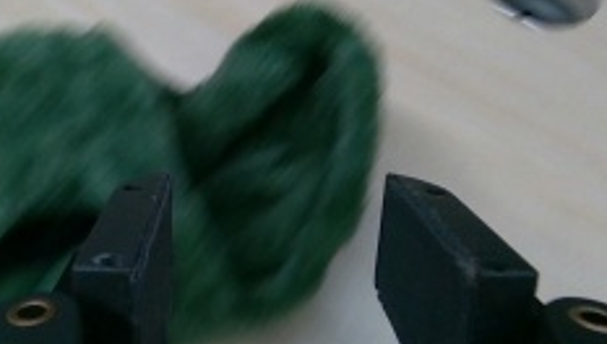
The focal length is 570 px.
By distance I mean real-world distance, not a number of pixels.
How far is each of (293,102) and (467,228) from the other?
0.336 ft

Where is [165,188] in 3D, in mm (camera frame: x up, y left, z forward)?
(-3, 24, 95)

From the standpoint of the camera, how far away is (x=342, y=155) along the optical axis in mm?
167

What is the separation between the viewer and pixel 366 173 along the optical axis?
0.558ft

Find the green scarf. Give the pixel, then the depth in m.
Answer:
(61, 201), 0.150 m

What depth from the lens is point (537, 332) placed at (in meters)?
0.07

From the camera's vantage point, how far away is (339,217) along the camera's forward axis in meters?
0.17

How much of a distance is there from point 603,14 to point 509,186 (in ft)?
0.35

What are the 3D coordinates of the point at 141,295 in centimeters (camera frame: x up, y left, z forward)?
(-1.6, 2.1, 7.2)

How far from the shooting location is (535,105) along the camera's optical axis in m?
0.24

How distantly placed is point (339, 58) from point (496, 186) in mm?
86

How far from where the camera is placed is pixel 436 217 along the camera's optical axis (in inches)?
3.45

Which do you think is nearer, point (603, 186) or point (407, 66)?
point (603, 186)

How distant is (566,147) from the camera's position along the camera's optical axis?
23.4 cm

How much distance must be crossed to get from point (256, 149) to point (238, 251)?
0.112ft

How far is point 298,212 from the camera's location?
165 millimetres

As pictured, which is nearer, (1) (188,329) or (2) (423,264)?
(2) (423,264)

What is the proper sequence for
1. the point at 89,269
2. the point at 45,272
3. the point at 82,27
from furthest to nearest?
1. the point at 82,27
2. the point at 45,272
3. the point at 89,269
